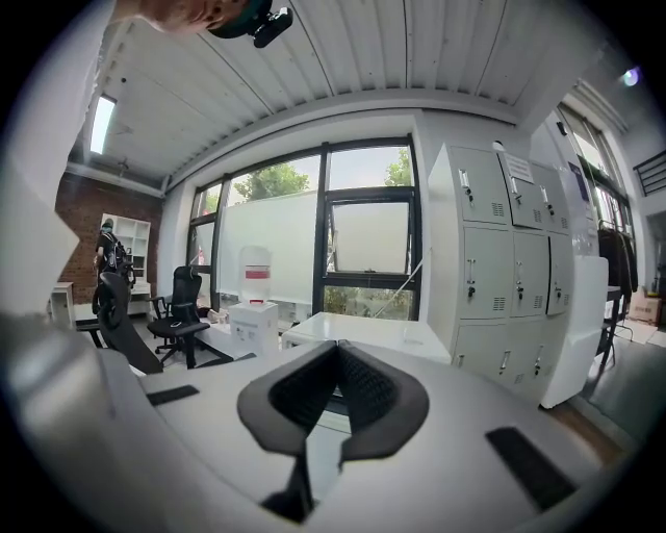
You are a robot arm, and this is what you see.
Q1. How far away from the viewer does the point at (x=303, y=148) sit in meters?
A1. approx. 1.63 metres

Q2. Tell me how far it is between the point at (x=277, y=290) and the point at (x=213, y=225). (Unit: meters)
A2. approx. 1.61 metres

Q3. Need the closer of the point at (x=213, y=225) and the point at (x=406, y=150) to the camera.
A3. the point at (x=406, y=150)

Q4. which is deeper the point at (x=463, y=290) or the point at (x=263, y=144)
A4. the point at (x=263, y=144)

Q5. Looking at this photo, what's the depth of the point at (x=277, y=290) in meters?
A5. approx. 1.71 metres

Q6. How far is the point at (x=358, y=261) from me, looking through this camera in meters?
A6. approx. 1.64 metres

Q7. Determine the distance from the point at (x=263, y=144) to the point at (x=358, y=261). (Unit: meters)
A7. approx. 1.77 metres

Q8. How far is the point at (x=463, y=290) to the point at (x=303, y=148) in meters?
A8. approx. 2.09 metres

